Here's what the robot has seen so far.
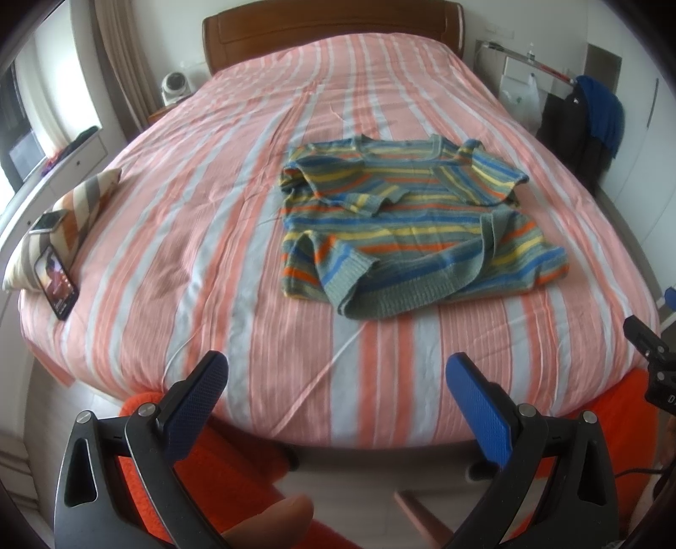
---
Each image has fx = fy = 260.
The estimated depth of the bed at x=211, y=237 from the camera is 33.4 centimeters.
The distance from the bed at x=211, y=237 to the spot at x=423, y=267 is 27.7 centimeters.
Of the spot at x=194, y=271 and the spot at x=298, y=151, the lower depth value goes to the spot at x=194, y=271.
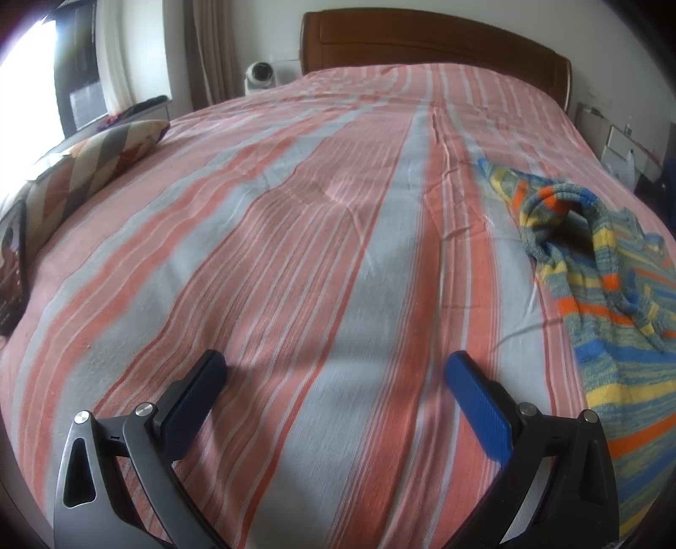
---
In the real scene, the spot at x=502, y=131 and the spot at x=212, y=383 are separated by 69.5 centimeters, point to point.
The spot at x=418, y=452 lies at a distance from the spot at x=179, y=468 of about 8.6 centimeters.
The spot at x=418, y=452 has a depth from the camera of 7.2 centimeters.
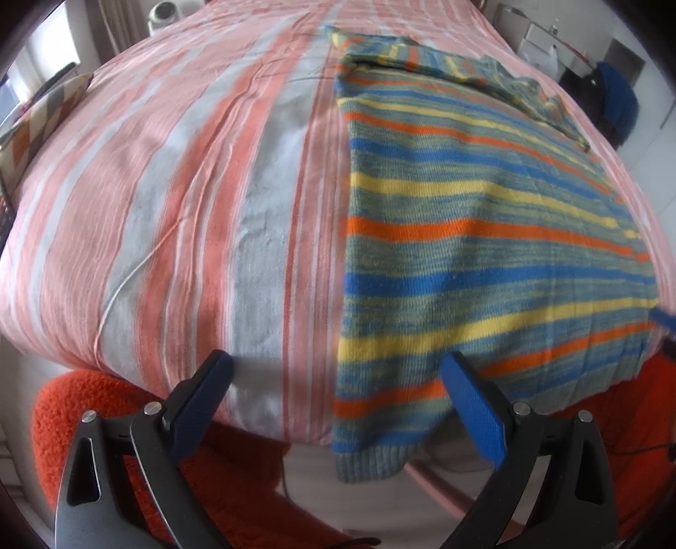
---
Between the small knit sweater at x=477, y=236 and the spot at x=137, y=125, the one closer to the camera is the small knit sweater at x=477, y=236.
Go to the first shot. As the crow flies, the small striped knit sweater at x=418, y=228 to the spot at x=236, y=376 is 26.9 centimeters.
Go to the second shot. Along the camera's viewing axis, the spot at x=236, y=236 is 15.1 centimeters out.
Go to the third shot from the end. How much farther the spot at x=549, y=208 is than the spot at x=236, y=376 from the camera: 11.1 centimeters.
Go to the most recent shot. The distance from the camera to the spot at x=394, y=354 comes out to 10.7 centimeters.
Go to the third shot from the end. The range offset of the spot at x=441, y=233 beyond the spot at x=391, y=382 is 7.1 centimeters.
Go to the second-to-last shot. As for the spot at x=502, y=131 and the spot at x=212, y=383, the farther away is the spot at x=502, y=131.
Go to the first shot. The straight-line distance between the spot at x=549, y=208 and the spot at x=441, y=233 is 28.0 centimeters.
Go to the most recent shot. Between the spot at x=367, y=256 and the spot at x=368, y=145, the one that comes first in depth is the spot at x=367, y=256.
